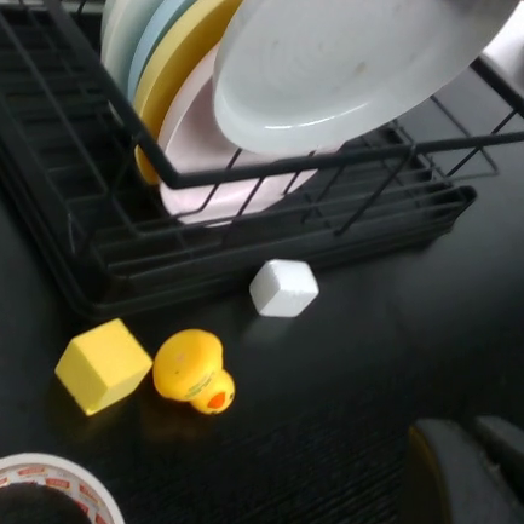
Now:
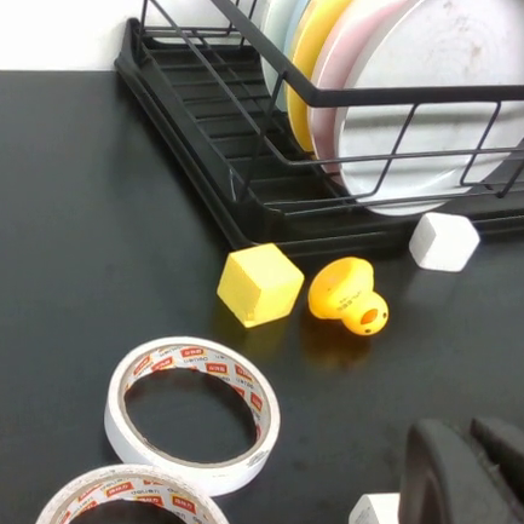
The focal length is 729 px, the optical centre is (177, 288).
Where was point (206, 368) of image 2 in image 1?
[45, 482]
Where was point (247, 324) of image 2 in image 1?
[89, 412]
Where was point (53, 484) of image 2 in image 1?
out of view
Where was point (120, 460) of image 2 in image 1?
out of view
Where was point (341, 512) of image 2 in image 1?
out of view
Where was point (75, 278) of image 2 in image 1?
out of view
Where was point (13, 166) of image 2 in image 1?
out of view
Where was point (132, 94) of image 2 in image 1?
out of view
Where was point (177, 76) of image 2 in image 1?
out of view
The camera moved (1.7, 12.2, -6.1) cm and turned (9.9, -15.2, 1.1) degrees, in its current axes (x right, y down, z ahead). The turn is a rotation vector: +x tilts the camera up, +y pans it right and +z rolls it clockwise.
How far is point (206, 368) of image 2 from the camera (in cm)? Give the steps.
Same point in image 1: (45, 482)
Lens distortion: small
With the camera's turn undone = (45, 482) rotated by (-9.9, 15.2, -1.1) degrees = (243, 623)
Shift in y = 623 - 368 = 255 px
Pixels from centre = 623 - 288 = 335 px
Depth = (focal length * move down - pixels from centre * move ahead) / shift = (729 * 12.2 - 335 * (-6.1)) / 255 = (8893.8 - (-2043.5)) / 255 = 10937.3 / 255 = 42.9 cm
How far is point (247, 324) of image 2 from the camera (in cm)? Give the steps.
Same point in image 1: (89, 412)
Lens distortion: small
With the camera's turn undone = (89, 412) rotated by (-9.9, 15.2, -1.1) degrees = (288, 548)
Shift in y = 548 - 324 = 224 px
Pixels from centre = 548 - 288 = 260 px
Depth = (focal length * move down - pixels from centre * move ahead) / shift = (729 * 12.2 - 260 * (-6.1)) / 224 = (8893.8 - (-1586)) / 224 = 10479.8 / 224 = 46.8 cm
